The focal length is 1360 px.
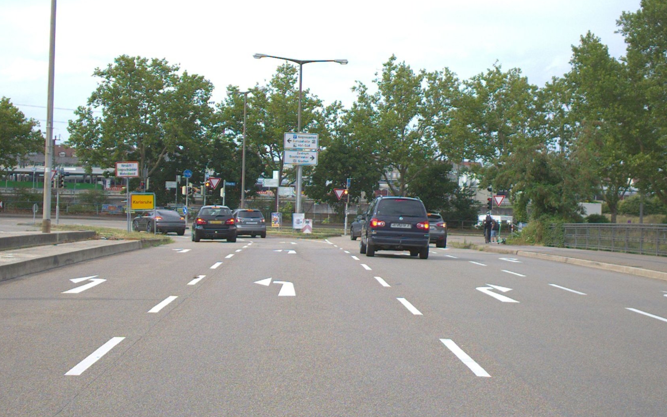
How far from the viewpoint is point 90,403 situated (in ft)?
31.4

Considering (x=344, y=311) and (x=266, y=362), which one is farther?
(x=344, y=311)

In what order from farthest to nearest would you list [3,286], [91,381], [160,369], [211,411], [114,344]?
[3,286] > [114,344] > [160,369] > [91,381] > [211,411]

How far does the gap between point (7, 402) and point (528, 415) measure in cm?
364

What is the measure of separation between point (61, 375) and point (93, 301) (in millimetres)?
7230

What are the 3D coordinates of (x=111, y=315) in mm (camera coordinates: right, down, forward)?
(-2653, 1266, 16237)

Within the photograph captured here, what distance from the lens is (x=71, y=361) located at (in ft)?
38.7

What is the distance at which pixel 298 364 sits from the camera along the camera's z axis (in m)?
11.8

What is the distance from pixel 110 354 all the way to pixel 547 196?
56773 millimetres

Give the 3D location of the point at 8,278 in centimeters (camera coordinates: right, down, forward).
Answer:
(-538, 114, 2249)

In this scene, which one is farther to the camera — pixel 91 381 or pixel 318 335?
pixel 318 335

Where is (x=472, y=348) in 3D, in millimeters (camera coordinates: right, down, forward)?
(1377, 1379, 13523)

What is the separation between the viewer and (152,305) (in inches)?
696

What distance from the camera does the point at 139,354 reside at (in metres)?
12.3

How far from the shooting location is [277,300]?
62.4ft

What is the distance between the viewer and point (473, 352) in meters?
13.1

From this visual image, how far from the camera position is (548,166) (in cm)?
6712

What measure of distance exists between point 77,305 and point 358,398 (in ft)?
27.4

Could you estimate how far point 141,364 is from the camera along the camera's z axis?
11.7 meters

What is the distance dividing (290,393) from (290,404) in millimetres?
509

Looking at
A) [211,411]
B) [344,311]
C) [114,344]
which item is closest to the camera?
[211,411]

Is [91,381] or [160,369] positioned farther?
[160,369]

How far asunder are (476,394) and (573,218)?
4995cm
